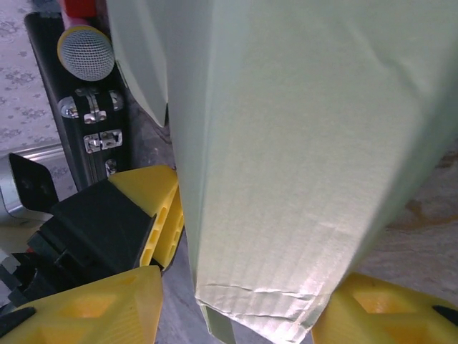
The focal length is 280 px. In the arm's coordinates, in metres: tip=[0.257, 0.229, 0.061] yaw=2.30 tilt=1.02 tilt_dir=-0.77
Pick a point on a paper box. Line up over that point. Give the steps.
Paper box: pixel (300, 144)
Spot straight below the gripper: (233, 278)
Offset right in the picture ≈ 0.015 m
Offset up in the picture ≈ 0.052 m
Picture right, in the arm's axes = (cos(yaw), sin(yaw)) = (cos(2.30), sin(2.30)) = (-0.666, 0.746)
Picture up, in the arm's axes = (-sin(yaw), cos(yaw)) = (-0.746, -0.666)
Move = offset right × picture right + offset up × picture up = 0.015 × (-0.666, 0.746) + 0.052 × (-0.746, -0.666) = (-0.049, -0.023) m
New position = tip + move = (0.257, 0.229) + (-0.049, -0.023) = (0.208, 0.206) m
Length of the move = √((-0.049)² + (-0.023)²) = 0.054 m
Lined up before the move (within 0.02 m)? 0.054 ≥ 0.02, so no
